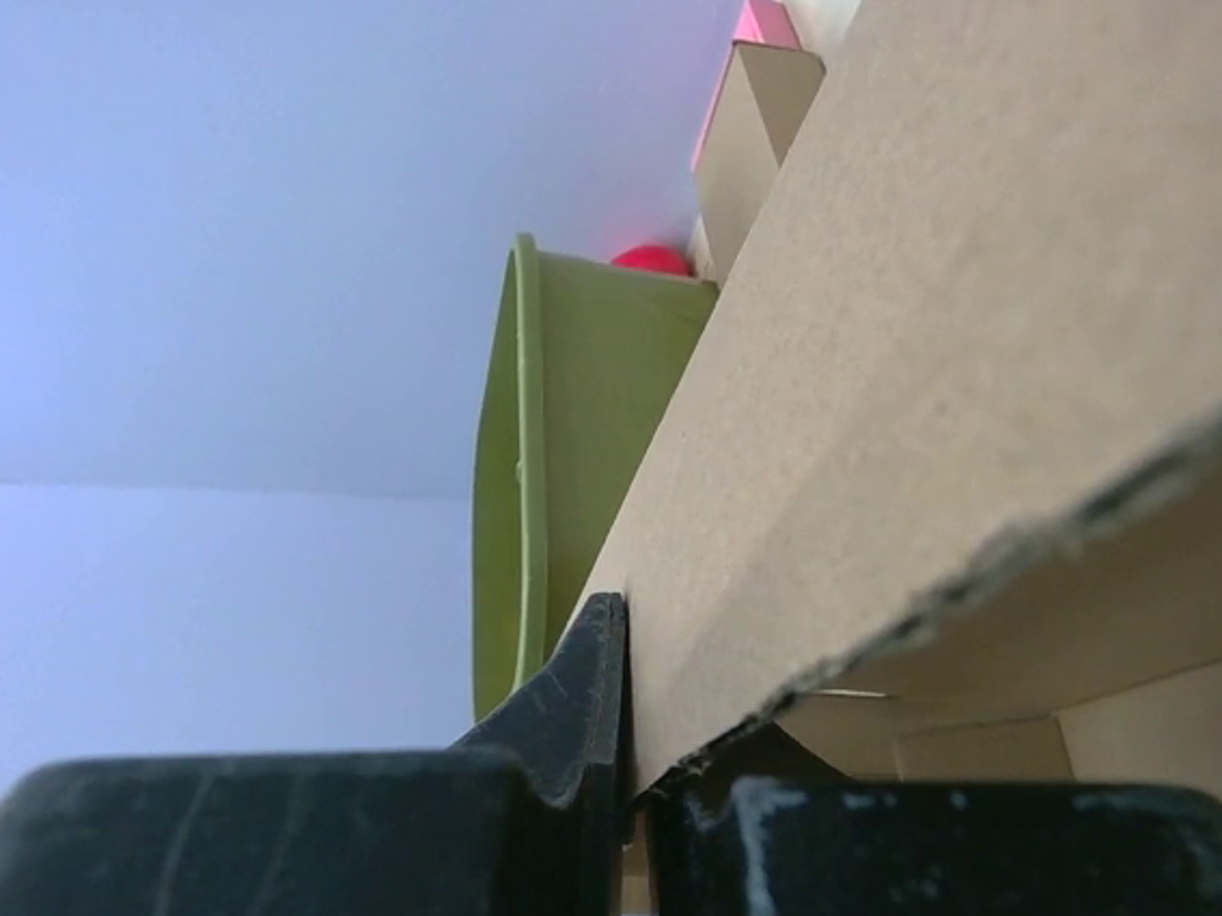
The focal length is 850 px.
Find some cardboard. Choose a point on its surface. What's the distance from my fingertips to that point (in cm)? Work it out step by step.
Where the fingertips would meet: at (636, 615), depth ~ 14.9 cm
Cardboard: at (768, 89), depth ~ 45.3 cm
Ahead = object depth - fingertip depth = 45.3 - 14.9 = 30.4 cm
Right of the fingertips ~ 6.8 cm
Down from the fingertips ~ -24.6 cm
Total distance = sqrt(ahead**2 + right**2 + down**2) = sqrt(30.4**2 + 6.8**2 + (-24.6)**2) = 39.7 cm
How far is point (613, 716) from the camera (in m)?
0.092
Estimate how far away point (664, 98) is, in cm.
61.6
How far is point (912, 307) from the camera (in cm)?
7.1
